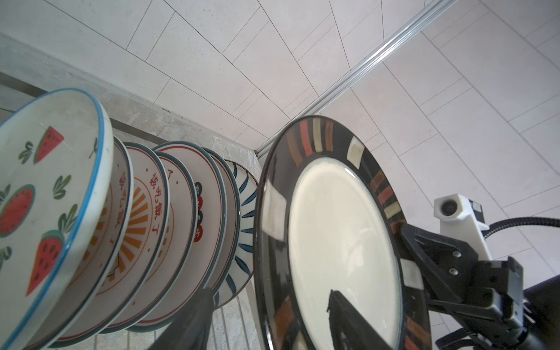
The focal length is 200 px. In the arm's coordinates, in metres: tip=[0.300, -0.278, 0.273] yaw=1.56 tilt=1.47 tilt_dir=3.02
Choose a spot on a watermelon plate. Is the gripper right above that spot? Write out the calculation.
Watermelon plate: pixel (45, 197)
Spot straight below the gripper: (271, 294)
Offset right in the image ≈ -0.113 m
Offset up in the image ≈ 0.061 m
Image right, in the arm's axes = (cos(yaw), sin(yaw)) = (cos(1.56), sin(1.56)) = (0.011, 1.000)
Image up, in the arm's axes = (-sin(yaw), cos(yaw)) = (-1.000, 0.011)
Move = offset right × image right + offset up × image up = -0.113 × (0.011, 1.000) + 0.061 × (-1.000, 0.011) = (-0.062, -0.112) m
Target = tip + move = (0.300, -0.278) + (-0.062, -0.112) = (0.238, -0.390) m
Distance to move = √((-0.062)² + (-0.112)²) = 0.128 m
Lined up (within 0.02 m)? 0.128 ≥ 0.02, so no
